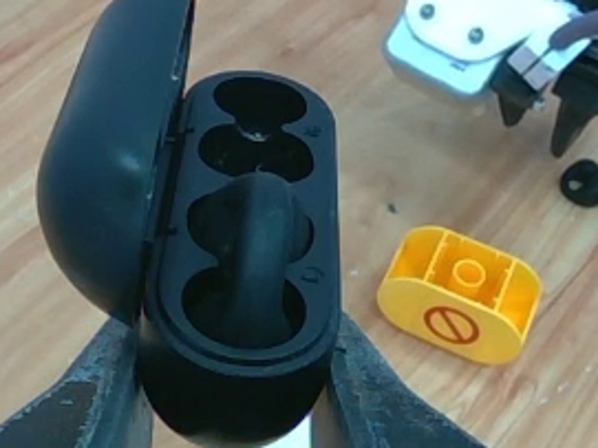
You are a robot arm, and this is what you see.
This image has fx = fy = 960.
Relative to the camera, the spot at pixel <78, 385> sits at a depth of 10.7 cm.
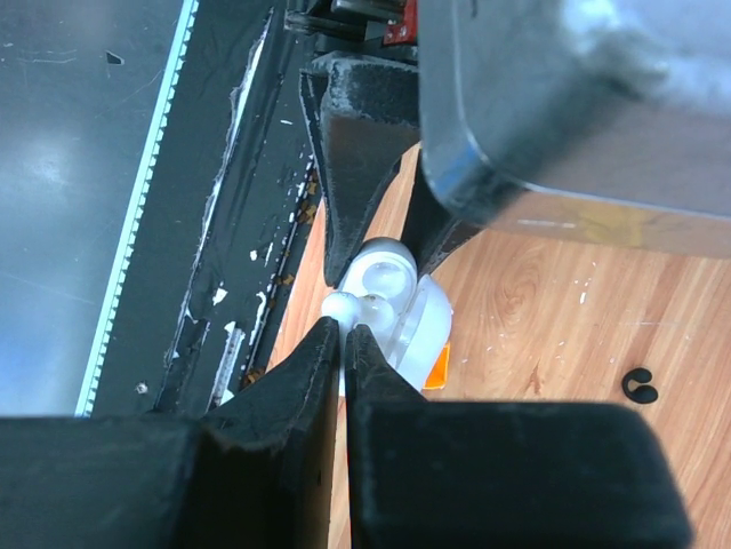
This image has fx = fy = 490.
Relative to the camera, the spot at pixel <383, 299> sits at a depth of 16.5 cm.
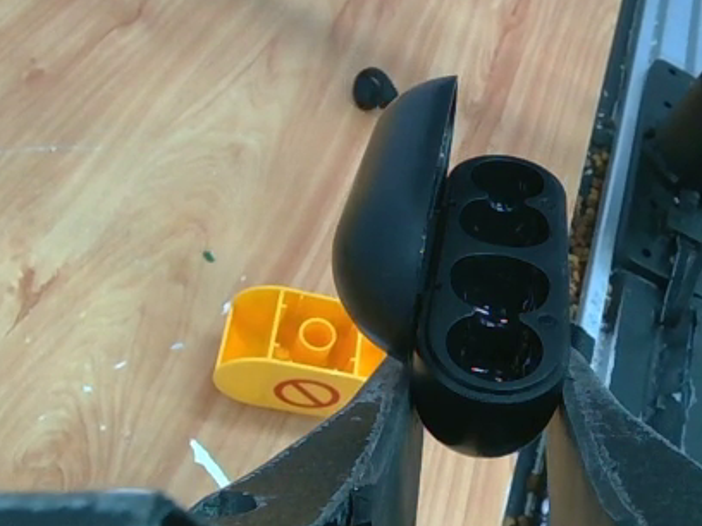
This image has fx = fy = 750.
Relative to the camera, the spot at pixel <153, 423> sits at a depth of 28.7 cm.
